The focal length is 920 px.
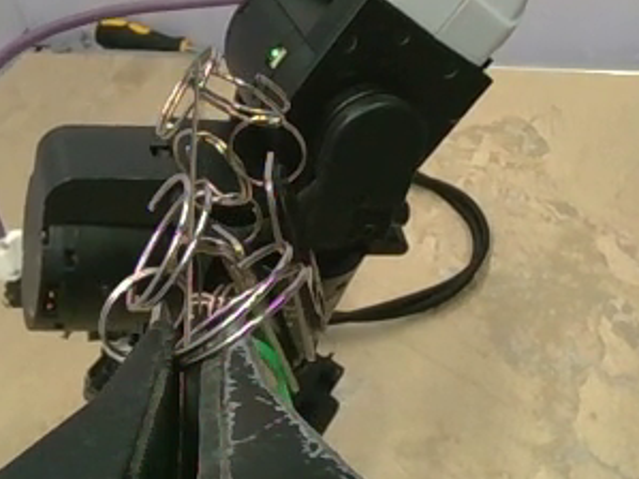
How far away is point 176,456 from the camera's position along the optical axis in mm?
110

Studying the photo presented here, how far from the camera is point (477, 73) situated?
290 millimetres

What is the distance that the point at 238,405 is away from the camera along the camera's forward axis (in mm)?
106

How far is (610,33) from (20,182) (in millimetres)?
514

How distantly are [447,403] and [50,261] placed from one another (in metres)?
0.298

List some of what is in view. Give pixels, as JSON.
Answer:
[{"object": "silvery keyring", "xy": [216, 238]}]

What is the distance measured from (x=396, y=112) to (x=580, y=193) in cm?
40.1

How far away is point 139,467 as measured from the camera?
89mm

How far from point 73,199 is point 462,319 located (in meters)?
0.335

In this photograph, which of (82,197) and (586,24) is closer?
(82,197)

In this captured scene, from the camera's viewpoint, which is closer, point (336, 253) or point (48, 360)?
point (336, 253)

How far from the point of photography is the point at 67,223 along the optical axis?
29.2cm

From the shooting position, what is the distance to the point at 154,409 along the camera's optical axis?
105 millimetres

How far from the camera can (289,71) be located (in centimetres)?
28.7

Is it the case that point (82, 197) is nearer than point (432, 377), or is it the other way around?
point (82, 197)

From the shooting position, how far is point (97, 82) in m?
0.866

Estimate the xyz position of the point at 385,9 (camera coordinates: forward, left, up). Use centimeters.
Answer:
(27.1, -1.9, 6.8)

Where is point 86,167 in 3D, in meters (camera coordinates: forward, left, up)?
(0.293, 0.076, 0.023)
